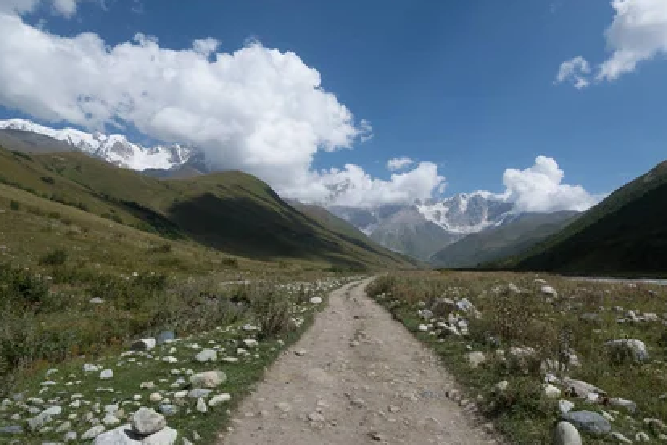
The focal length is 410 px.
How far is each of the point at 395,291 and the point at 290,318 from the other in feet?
39.1

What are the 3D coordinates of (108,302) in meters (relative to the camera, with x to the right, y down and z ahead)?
(-9.72, 3.56, 18.21)

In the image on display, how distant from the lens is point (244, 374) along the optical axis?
9.15 m

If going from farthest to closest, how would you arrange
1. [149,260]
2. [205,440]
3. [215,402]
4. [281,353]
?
[149,260]
[281,353]
[215,402]
[205,440]

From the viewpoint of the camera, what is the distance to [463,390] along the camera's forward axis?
872 cm

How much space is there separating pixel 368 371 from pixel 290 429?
3.70 metres

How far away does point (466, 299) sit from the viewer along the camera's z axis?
1915 centimetres

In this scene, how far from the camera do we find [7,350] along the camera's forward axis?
10110 mm

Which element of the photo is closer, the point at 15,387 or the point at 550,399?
the point at 550,399

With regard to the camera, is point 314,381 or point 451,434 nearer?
point 451,434

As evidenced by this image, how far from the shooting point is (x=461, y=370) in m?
9.80

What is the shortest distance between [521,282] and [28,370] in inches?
937

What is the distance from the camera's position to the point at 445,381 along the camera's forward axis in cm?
948

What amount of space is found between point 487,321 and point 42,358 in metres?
12.9

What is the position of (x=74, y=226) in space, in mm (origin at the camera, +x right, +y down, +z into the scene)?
(-24324, 584, 40191)

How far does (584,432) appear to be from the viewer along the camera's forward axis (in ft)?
20.0

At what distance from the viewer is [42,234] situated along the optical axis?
3229 centimetres

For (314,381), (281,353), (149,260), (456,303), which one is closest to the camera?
(314,381)

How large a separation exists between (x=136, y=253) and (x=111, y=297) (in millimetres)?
18565

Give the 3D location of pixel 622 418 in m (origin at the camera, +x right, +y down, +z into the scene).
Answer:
(5.11, 3.47, 6.64)

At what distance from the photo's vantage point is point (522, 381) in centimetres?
796

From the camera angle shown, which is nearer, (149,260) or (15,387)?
(15,387)

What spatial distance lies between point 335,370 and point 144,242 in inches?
1641
